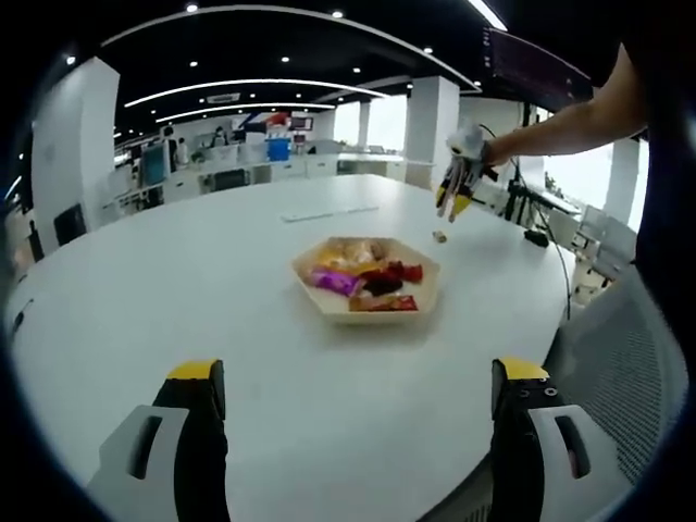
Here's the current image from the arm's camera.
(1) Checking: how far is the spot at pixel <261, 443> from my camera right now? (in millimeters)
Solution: The spot at pixel <261, 443> sits about 130 mm away.
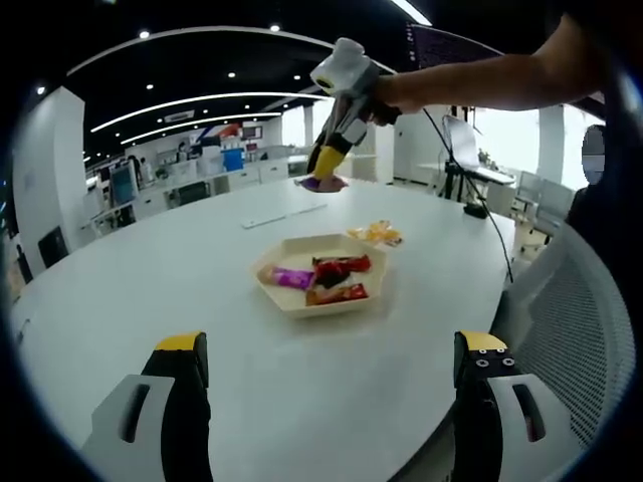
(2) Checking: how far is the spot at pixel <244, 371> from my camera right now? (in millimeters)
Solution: The spot at pixel <244, 371> sits about 191 mm away.
